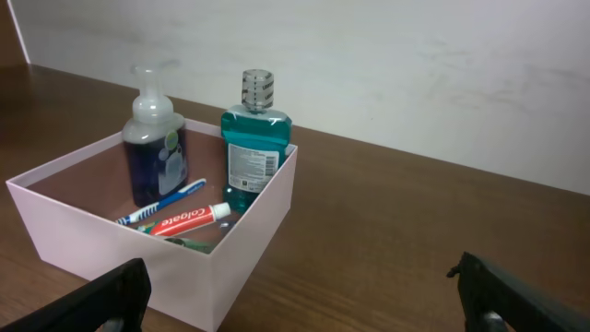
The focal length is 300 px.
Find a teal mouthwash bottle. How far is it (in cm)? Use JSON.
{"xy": [254, 124], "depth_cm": 31.6}
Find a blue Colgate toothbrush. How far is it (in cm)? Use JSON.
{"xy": [148, 210], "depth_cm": 35.5}
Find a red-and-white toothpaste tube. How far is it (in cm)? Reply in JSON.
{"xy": [194, 219], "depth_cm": 34.0}
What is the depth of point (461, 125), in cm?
54.2
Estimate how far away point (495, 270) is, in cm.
7.6
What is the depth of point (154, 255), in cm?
21.6
